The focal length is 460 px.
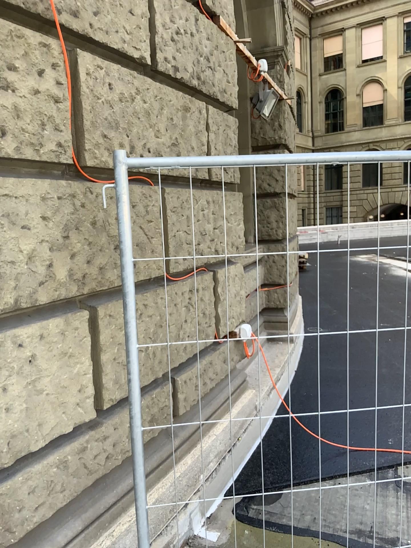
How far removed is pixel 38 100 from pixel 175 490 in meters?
1.90

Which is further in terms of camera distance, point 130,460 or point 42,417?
point 130,460

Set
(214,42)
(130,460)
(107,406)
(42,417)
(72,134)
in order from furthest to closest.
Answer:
1. (214,42)
2. (130,460)
3. (107,406)
4. (72,134)
5. (42,417)

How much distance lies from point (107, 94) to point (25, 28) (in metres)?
0.42

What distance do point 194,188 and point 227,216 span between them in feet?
1.22

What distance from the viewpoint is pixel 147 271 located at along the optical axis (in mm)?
2250

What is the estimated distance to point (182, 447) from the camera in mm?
2559

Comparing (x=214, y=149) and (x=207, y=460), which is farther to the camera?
(x=214, y=149)

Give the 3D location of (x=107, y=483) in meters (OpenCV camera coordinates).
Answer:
(-0.44, 0.94, 2.04)

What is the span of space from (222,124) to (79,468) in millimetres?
2249

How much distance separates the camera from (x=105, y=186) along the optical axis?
194 cm

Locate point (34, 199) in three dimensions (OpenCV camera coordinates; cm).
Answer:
(-61, -26, 162)

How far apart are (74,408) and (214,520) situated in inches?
51.7

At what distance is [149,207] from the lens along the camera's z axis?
7.41 feet

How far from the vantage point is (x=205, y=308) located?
281cm

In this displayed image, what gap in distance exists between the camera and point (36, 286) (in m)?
1.62

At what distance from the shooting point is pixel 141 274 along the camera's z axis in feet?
7.27

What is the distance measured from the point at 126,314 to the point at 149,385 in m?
0.86

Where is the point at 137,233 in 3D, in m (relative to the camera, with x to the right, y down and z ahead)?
(-0.34, -0.19, 2.27)

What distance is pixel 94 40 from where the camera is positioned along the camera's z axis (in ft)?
6.16

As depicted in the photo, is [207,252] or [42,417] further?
[207,252]

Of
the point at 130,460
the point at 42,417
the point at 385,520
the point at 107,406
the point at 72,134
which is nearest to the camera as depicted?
the point at 42,417

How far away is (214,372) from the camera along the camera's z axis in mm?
2961
